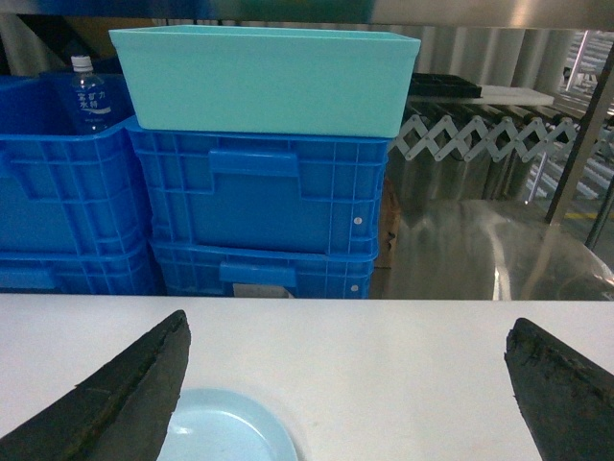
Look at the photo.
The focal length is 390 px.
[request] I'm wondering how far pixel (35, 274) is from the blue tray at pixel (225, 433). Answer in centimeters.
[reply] They're about 34.1 centimeters apart.
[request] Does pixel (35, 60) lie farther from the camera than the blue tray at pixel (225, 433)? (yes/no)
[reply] yes
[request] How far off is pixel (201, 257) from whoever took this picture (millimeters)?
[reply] Roughly 526 millimeters.
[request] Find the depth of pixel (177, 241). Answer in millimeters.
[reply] Somewhere near 519 millimeters.
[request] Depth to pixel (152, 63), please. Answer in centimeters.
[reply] The depth is 39.7 centimeters.
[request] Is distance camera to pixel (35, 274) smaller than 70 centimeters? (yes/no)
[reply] yes
